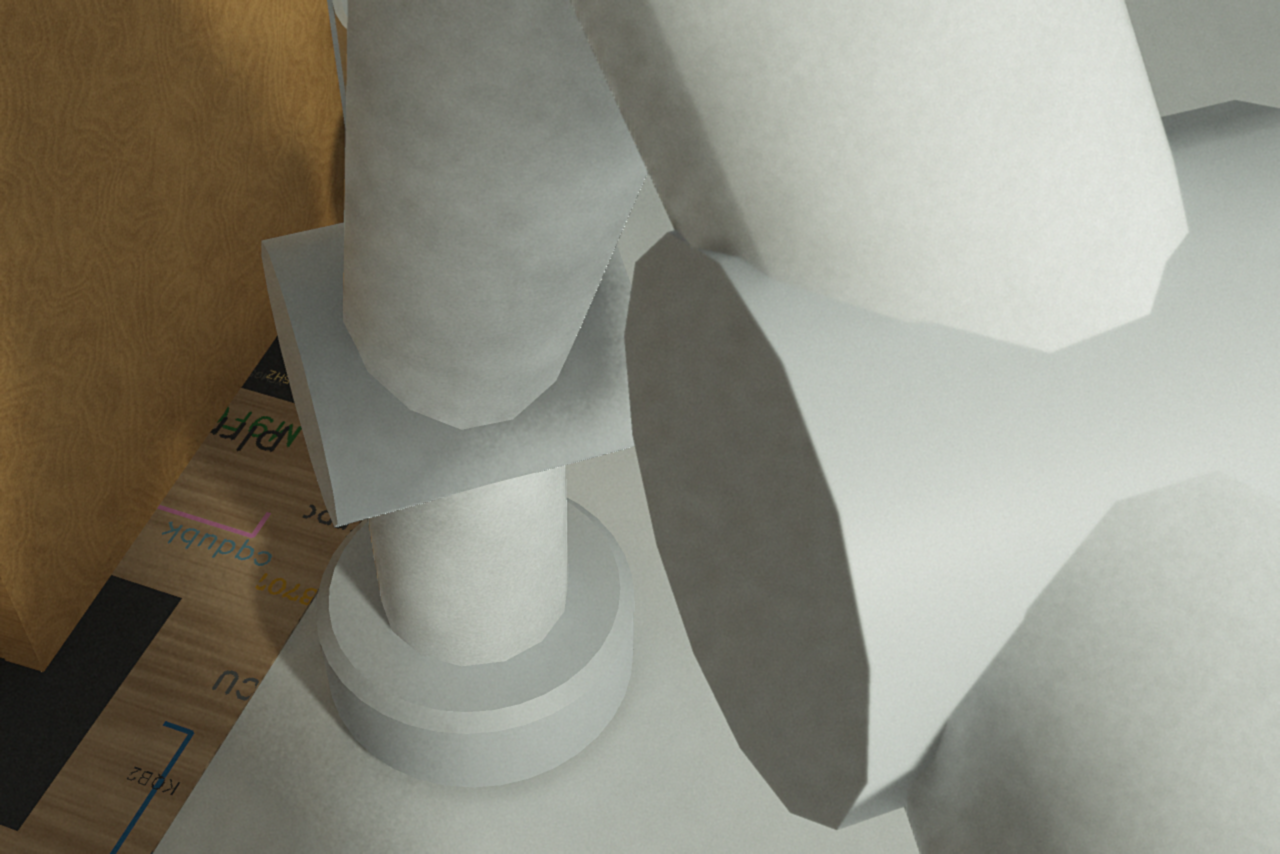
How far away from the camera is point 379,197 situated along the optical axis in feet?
0.813

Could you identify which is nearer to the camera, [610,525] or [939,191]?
[939,191]

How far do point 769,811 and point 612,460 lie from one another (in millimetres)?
136

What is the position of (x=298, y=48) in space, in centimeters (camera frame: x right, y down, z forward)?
(-11.2, -12.4, 51.6)

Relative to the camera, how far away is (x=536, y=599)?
16.12 inches

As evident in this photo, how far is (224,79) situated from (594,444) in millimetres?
194

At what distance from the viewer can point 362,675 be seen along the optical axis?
0.416 meters

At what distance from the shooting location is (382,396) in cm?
33.2

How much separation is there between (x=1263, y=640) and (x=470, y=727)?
290 mm

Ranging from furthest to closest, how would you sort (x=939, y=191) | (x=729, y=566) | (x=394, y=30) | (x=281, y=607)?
(x=281, y=607) → (x=394, y=30) → (x=729, y=566) → (x=939, y=191)

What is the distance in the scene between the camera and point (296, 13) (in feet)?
1.669

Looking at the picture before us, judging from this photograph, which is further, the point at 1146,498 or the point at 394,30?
the point at 394,30

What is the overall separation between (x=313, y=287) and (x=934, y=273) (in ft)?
0.687

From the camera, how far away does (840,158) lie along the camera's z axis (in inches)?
5.63

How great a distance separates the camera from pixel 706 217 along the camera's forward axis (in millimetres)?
157

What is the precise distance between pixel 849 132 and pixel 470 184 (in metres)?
0.096

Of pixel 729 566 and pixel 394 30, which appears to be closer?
pixel 729 566

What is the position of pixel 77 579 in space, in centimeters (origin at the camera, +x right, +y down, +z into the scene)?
(-16.5, 4.5, 46.0)

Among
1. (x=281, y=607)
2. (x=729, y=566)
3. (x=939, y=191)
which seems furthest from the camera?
(x=281, y=607)

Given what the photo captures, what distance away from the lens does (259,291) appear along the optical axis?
1.740 feet

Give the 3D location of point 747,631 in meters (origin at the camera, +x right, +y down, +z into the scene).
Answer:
(0.012, 0.023, 0.178)

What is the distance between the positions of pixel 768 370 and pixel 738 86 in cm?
2.7

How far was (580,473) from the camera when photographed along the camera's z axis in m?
0.512
